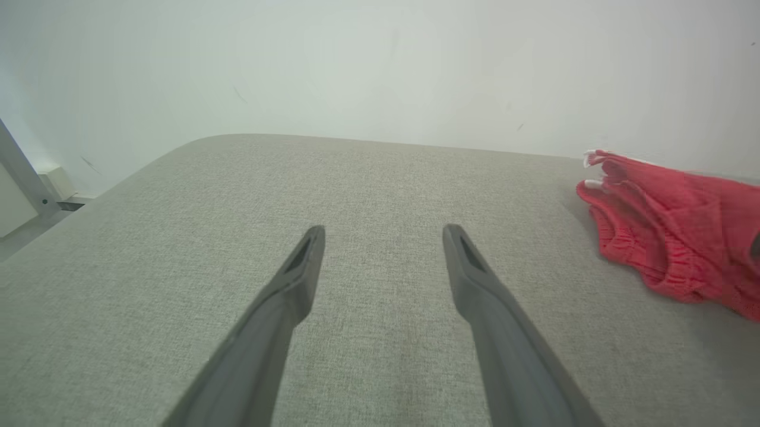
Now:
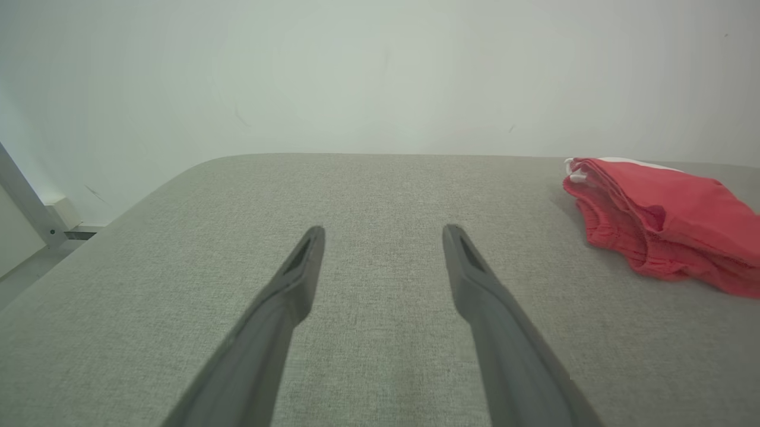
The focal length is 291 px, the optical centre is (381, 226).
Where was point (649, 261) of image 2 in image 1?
[667, 278]
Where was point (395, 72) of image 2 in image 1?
[406, 56]
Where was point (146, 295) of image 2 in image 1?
[120, 280]
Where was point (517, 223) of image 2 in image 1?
[525, 227]
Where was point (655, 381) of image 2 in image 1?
[665, 414]
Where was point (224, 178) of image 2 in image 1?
[216, 158]
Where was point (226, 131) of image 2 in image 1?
[225, 108]
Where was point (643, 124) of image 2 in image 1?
[662, 129]
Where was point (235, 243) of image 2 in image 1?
[220, 229]
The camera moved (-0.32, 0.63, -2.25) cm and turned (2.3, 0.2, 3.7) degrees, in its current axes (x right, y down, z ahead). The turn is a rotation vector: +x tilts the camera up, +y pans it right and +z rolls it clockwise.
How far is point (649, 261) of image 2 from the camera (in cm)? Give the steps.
Match in image 1: (667, 278)
Lens distortion: too large to triangulate
Depth by eye ≈ 23.0 cm
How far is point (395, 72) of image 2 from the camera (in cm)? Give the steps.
Match in image 1: (406, 56)
Lens distortion: small
Corrected for the turn = (406, 56) rotated by (-2.3, -0.2, -3.7) degrees = (394, 70)
Disparity in y = 70 − 72 = -2 px, too small to triangulate
Depth by eye ≈ 59.2 cm
